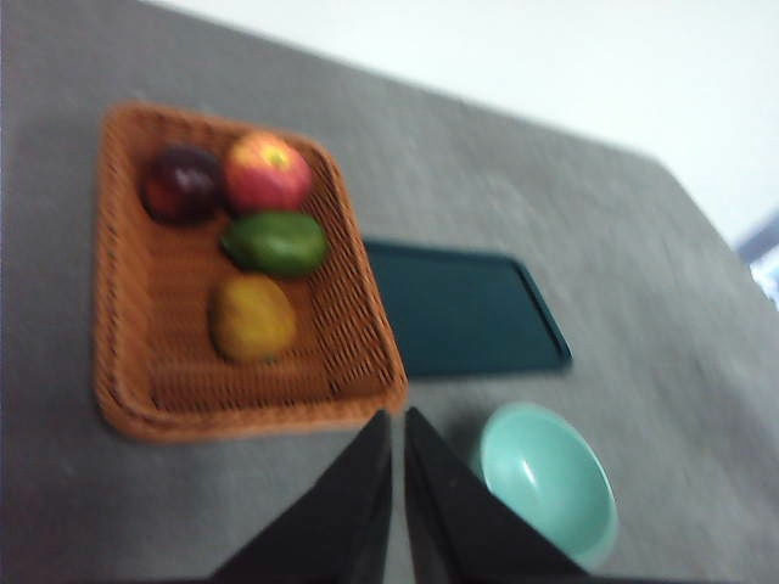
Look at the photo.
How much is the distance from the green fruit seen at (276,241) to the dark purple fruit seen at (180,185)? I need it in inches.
Straight line: 3 inches.

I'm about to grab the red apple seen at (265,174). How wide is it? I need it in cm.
Maybe 7 centimetres.

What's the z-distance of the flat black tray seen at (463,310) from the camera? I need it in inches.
About 23 inches from the camera.

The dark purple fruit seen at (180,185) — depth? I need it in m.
Its depth is about 0.41 metres.

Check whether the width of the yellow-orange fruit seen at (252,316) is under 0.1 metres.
yes

